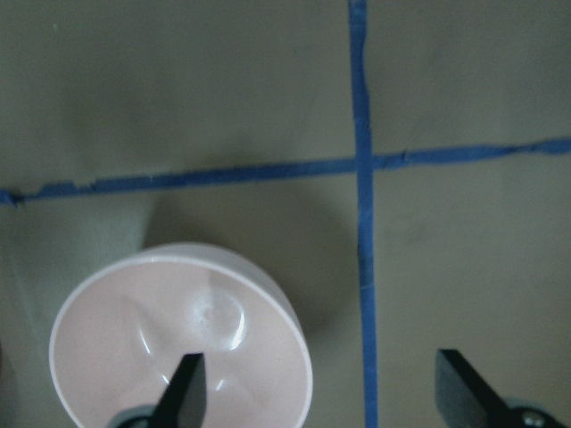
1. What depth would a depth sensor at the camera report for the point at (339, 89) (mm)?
242mm.
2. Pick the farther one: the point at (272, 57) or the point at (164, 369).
It's the point at (164, 369).
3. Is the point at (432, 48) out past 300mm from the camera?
No
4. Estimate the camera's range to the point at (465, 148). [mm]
It's about 249mm away.
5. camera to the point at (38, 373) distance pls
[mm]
Close to 321mm.
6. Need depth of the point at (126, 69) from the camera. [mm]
It's about 245mm away.
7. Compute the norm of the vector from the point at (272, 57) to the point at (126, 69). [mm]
About 88mm, straight-line.
